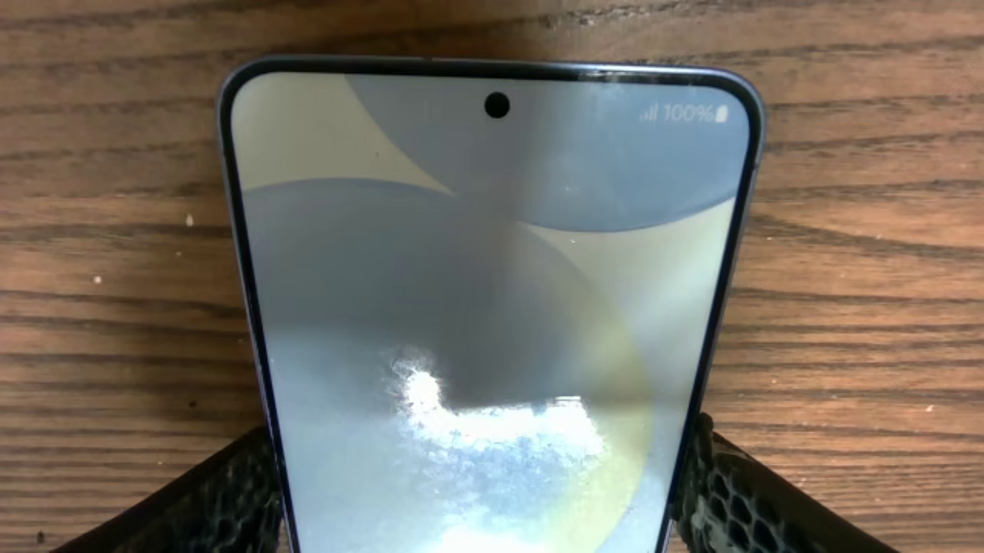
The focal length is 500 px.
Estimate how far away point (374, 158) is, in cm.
7.2
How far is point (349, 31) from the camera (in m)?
0.069
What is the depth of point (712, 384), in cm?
9.6
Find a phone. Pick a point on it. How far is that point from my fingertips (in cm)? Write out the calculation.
Where the fingertips would meet: pixel (488, 454), depth ≈ 9.5 cm
Phone: pixel (489, 206), depth ≈ 7.5 cm
Forward = object depth − fingertip depth = 7.5 − 9.5 = -2.0 cm
Right of the fingertips ≈ 0.0 cm
Down from the fingertips ≈ -4.4 cm
Distance = √(forward² + right² + down²) = √((-2.0)² + 0.0² + (-4.4)²) = 4.8 cm
